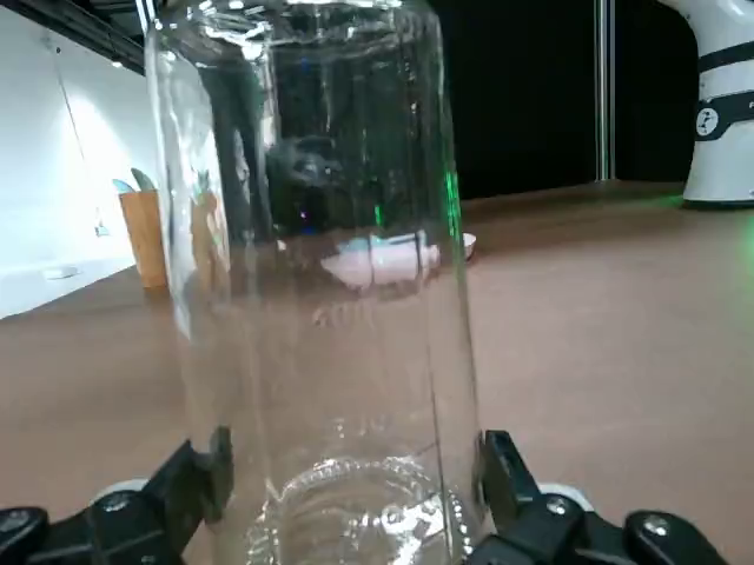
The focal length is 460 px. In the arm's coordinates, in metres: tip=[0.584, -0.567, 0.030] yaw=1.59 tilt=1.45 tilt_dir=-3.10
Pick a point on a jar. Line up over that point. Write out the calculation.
Jar: at (311, 270)
Going straight down, the gripper lands at: (368, 510)
Gap right in the image ≈ 0.002 m
Gap up in the image ≈ -0.026 m (measured parallel to the ground, though from here the point appears above the landing spot)
Image right, in the arm's axes = (cos(yaw), sin(yaw)) = (cos(1.59), sin(1.59)) = (-0.019, 1.000)
Image up, in the arm's axes = (-sin(yaw), cos(yaw)) = (-1.000, -0.019)
Move = gap right · image right + gap up · image up = 0.002 · (-0.019, 1.000) + (-0.026) · (-1.000, -0.019) = (0.026, 0.002) m
Goal = tip + move = (0.584, -0.567) + (0.026, 0.002) = (0.610, -0.565) m
Distance to move = √(0.026² + 0.002²) = 0.026 m
Lined up before moving (within 0.02 m)? 0.026 ≥ 0.02, so no
